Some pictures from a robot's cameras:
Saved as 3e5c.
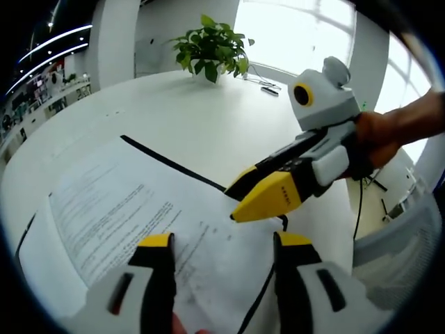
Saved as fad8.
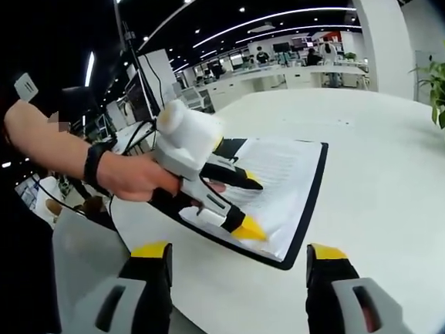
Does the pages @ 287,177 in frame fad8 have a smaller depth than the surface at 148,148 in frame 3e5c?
No
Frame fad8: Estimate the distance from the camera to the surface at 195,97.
123.6 inches
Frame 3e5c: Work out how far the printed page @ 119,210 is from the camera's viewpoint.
5.0 inches
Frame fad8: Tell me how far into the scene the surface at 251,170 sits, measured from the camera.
13.7 inches
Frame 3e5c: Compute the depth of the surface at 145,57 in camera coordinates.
82.3 inches
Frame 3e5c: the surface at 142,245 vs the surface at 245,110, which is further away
The surface at 245,110
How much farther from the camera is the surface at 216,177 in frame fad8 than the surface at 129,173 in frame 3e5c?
3.9 inches
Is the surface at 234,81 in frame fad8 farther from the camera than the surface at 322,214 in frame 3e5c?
Yes
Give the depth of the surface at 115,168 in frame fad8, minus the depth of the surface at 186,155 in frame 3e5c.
-1.7 inches
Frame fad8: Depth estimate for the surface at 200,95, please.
121.7 inches
